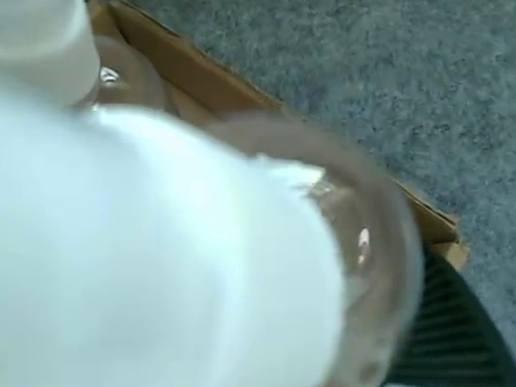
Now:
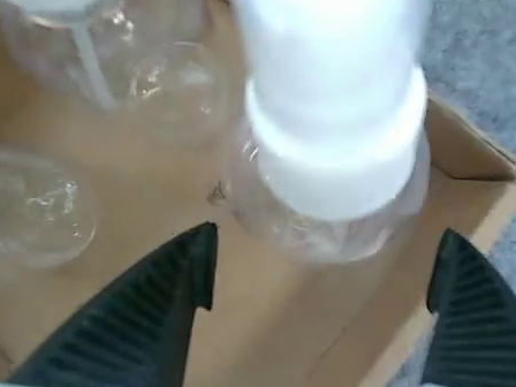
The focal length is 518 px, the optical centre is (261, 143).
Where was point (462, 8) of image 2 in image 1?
[418, 105]
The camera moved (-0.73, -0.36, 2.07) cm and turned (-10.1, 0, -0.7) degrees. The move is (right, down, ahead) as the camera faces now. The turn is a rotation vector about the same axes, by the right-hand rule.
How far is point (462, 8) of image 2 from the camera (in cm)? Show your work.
Same point in image 1: (418, 105)
Lens distortion: small
With the camera's turn undone = (418, 105) rotated by (10.1, 0, 0.7) degrees = (424, 13)
Parallax in x = 424 - 462 = -38 px
Pixels from centre = 424 - 261 = 163 px
Depth = (focal length × move right - pixels from centre × move ahead) / parallax = (518 × (-0.73) - 163 × 2.07) / (-38) = (-378.14 - 337.41) / (-38) = -715.55 / (-38) = 18.8 cm
